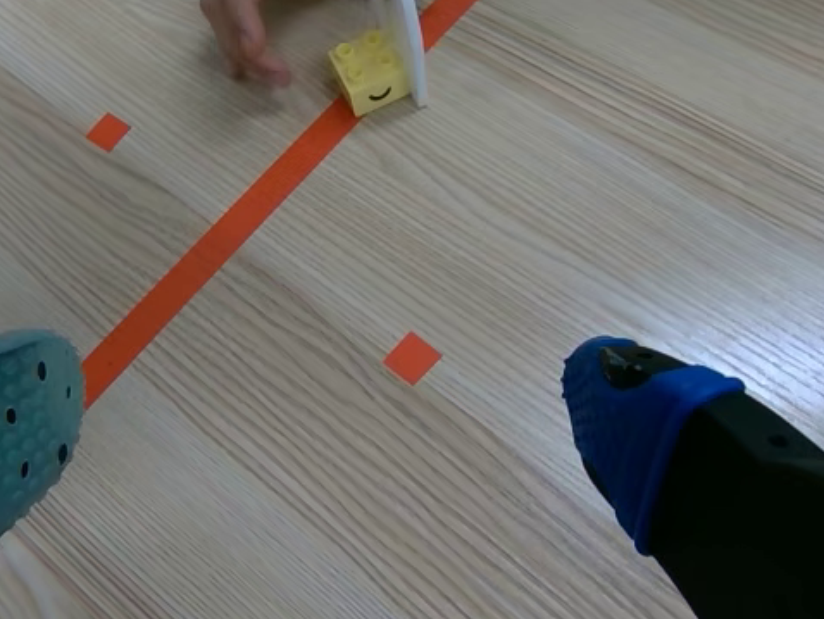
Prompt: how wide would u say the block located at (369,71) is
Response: ~0.033 m

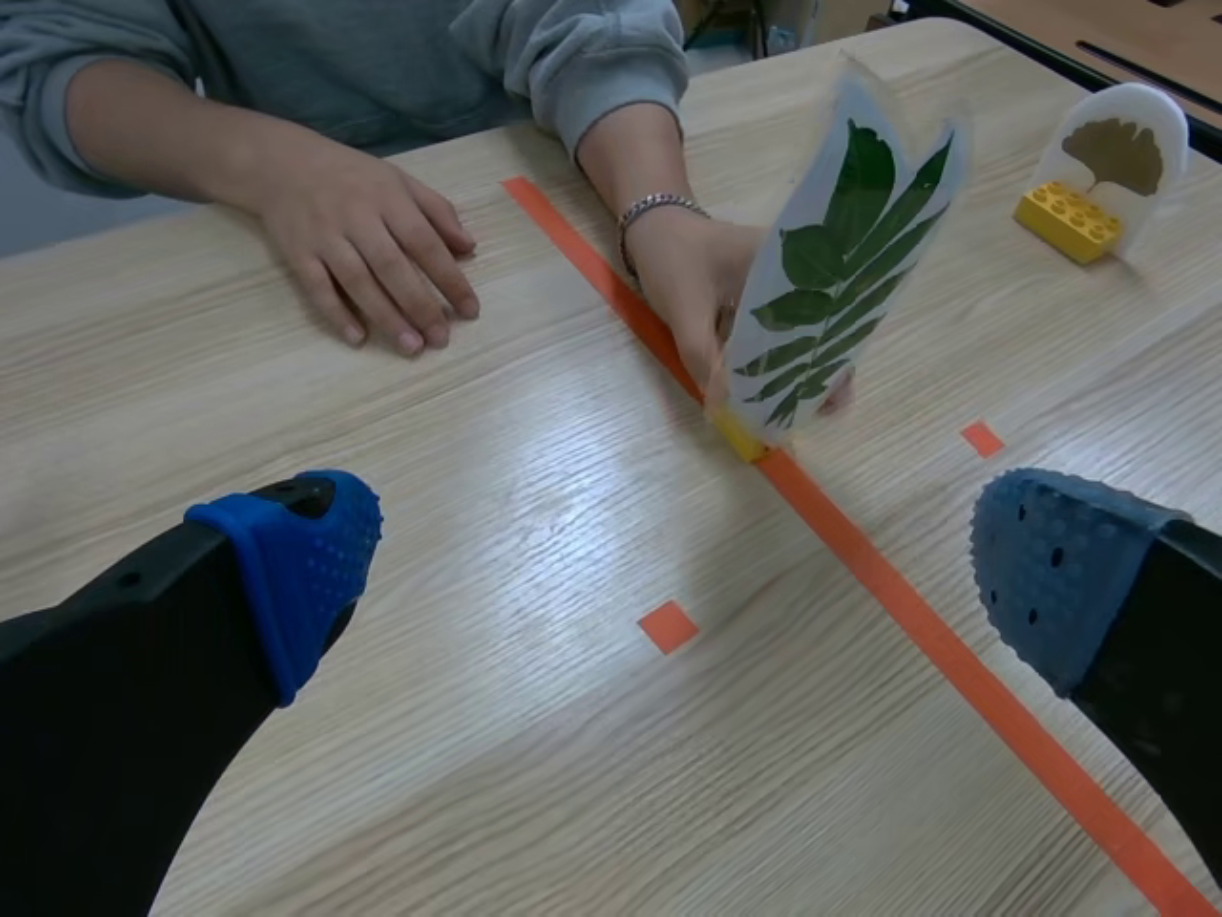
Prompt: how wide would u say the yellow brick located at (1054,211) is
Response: ~0.038 m

